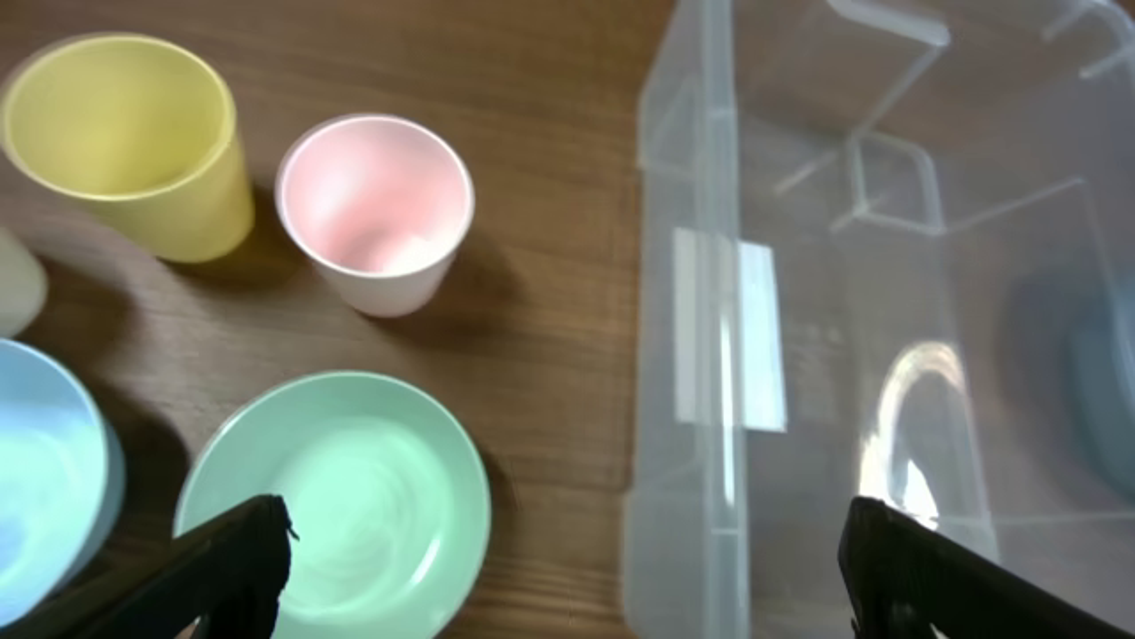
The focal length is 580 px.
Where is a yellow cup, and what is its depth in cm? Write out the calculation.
Position in the image: (119, 135)
Edges: (94, 213), (192, 54)
Size in the image = sqrt((192 - 94)^2 + (213 - 54)^2) = 187 px
Real size ≈ 7.7 cm
Depth = focal length * real size / size in the image = 580 * 7.7 / 187 = 23.9 cm
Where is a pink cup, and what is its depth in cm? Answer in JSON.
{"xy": [373, 183], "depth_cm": 28.3}
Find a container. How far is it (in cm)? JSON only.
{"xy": [889, 139], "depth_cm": 44.2}
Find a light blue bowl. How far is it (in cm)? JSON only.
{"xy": [61, 451], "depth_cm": 25.0}
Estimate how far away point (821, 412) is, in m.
0.355
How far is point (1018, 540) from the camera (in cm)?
35.2
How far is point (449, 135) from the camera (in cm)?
35.1
